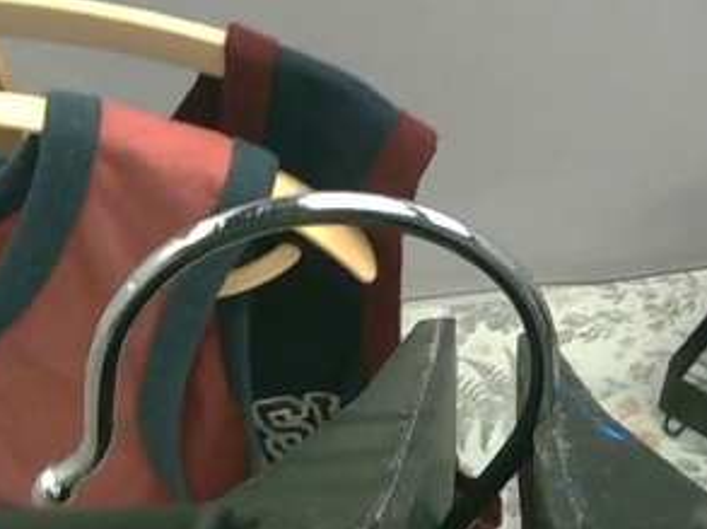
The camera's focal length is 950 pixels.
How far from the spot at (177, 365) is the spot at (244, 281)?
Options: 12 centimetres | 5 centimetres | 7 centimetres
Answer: 5 centimetres
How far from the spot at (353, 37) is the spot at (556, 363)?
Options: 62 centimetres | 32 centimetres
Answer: 62 centimetres
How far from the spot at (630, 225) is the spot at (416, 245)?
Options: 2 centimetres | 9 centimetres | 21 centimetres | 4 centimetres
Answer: 21 centimetres
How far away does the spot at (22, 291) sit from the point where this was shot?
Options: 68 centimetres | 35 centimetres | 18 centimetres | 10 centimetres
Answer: 35 centimetres
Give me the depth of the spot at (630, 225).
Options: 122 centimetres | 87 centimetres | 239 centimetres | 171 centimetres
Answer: 87 centimetres
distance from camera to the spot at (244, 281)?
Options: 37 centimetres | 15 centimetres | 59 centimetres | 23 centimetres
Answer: 37 centimetres
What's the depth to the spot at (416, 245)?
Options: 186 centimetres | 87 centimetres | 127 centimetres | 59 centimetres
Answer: 87 centimetres
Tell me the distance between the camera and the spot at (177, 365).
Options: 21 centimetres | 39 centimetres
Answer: 39 centimetres
